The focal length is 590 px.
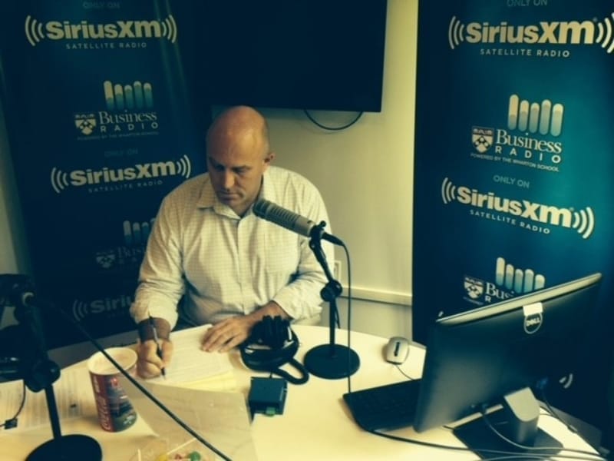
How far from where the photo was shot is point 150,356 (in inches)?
58.0

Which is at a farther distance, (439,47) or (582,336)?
(439,47)

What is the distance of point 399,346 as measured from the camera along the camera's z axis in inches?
63.7

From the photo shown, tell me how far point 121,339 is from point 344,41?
1645mm

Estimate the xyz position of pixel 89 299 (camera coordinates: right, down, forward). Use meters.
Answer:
(-0.94, 0.30, 2.55)

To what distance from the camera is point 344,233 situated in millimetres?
2771

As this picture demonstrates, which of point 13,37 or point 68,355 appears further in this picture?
point 68,355

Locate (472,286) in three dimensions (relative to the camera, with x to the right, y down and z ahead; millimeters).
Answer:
(635, 214, 2270)

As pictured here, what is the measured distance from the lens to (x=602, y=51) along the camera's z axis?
1.76 metres

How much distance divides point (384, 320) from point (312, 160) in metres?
0.84

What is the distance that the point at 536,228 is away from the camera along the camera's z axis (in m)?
2.04

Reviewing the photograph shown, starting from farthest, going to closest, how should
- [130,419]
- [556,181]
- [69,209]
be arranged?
1. [69,209]
2. [556,181]
3. [130,419]

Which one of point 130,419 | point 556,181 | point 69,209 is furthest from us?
point 69,209

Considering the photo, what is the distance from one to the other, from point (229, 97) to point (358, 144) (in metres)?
0.61

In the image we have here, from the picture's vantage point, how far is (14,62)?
220 centimetres

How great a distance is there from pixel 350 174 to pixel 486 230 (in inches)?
28.2

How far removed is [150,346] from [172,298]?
46 centimetres

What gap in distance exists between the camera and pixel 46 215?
2.38 meters

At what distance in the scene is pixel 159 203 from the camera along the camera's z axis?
259 cm

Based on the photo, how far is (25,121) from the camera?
2.25 meters

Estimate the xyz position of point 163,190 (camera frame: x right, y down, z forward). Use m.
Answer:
(-0.62, -0.18, 2.58)

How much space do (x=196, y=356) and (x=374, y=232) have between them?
1.32m

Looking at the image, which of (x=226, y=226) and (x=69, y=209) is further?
(x=69, y=209)
